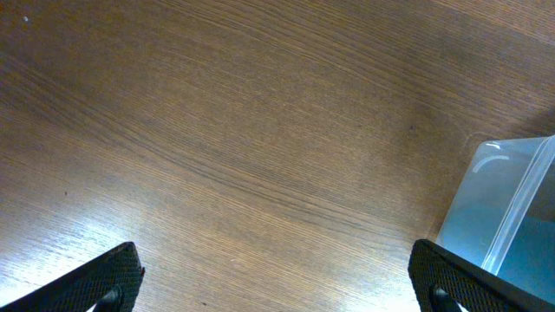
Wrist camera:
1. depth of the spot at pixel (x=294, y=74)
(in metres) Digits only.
0.310
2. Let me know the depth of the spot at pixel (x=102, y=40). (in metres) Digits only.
0.316
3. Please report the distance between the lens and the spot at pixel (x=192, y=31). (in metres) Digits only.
0.311
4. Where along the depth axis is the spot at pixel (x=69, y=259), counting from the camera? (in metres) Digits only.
0.335
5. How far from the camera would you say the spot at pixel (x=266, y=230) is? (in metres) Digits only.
0.323
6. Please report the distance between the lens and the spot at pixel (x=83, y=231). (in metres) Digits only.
0.332
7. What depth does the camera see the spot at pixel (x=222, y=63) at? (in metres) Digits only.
0.312
